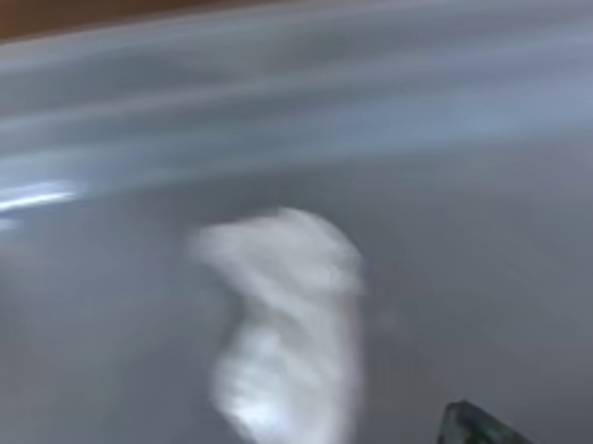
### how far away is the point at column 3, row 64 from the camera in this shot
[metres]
Approximately 0.163 m.

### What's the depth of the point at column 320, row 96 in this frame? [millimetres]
Approximately 268 mm.

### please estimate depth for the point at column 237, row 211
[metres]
Approximately 0.269 m.

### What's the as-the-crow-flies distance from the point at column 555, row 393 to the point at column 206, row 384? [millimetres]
Approximately 110 mm.

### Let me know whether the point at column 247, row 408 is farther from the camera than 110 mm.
Yep.

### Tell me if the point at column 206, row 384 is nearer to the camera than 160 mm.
Nope.

